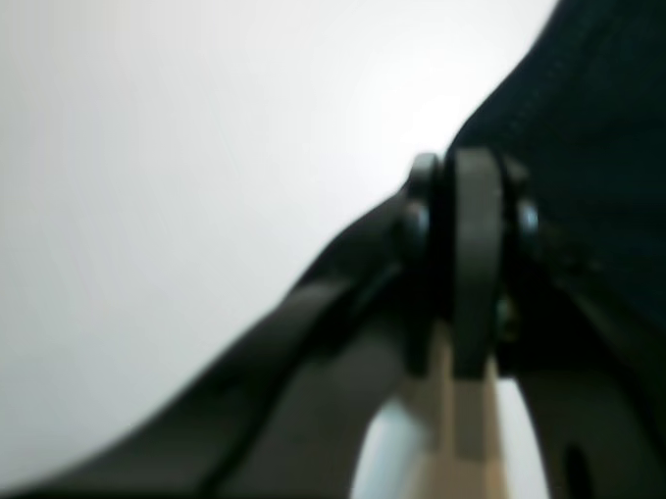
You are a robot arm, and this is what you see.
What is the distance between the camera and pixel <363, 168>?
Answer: Its depth is about 12.1 centimeters.
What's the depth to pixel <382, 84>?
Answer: I'd say 12.5 centimeters.
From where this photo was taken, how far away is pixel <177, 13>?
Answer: Approximately 13.0 centimeters.
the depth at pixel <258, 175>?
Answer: It's about 12.2 centimeters away.
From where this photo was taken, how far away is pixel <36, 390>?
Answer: Maybe 11.7 centimeters.
